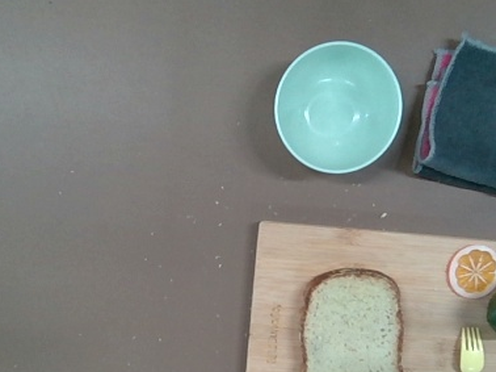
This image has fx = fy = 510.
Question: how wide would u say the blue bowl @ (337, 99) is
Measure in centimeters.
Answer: 12.1 centimeters

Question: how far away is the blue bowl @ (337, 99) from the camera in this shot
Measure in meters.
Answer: 0.514 meters

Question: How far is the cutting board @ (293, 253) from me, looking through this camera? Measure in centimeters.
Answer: 54.2 centimeters

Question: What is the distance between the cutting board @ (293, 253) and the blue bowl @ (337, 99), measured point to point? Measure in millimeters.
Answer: 163 millimeters

